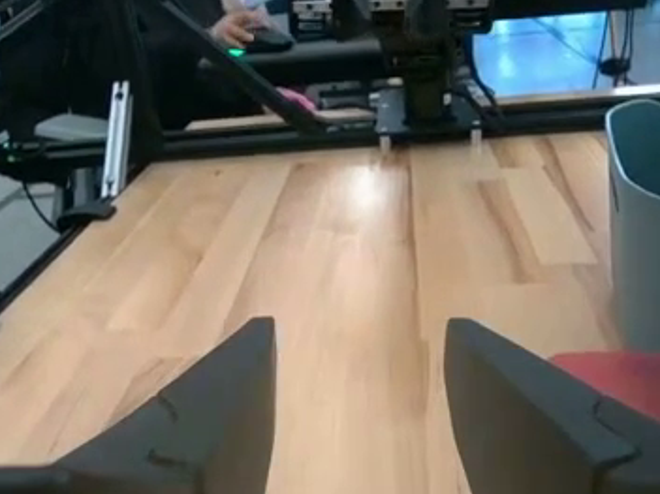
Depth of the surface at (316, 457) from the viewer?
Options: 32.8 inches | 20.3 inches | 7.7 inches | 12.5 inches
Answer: 12.5 inches
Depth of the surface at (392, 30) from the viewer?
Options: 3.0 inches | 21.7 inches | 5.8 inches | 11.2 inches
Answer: 21.7 inches
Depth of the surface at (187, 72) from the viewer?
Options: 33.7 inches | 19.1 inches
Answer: 33.7 inches
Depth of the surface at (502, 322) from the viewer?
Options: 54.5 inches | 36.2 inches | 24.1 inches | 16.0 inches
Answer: 16.0 inches
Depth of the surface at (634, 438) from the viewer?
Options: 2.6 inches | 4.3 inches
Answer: 2.6 inches
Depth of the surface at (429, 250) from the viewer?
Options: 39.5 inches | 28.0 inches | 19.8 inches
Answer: 19.8 inches
